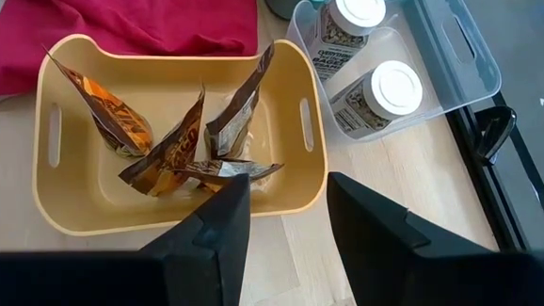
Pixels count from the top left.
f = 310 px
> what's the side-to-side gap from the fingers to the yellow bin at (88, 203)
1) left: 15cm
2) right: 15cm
1
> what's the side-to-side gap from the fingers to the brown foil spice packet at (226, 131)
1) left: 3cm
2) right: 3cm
1
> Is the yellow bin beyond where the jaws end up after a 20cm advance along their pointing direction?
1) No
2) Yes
1
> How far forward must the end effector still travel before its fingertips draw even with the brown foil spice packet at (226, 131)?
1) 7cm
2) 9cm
2
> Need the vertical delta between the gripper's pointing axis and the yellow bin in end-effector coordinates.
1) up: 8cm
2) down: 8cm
2
